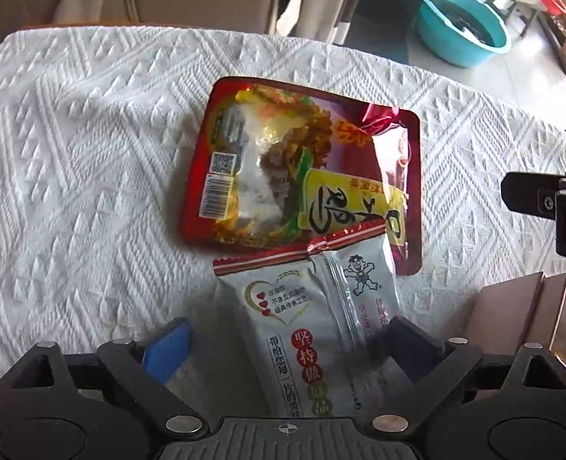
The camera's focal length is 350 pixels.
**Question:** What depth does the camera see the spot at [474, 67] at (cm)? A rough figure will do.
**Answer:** 104 centimeters

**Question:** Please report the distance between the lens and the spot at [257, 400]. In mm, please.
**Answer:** 148 millimeters

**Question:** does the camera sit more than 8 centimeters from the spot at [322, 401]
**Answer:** yes

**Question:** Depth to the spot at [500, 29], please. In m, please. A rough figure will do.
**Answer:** 0.94 meters

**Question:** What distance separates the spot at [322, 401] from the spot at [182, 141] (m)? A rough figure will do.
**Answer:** 0.14 meters

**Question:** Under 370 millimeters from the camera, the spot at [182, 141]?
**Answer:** yes

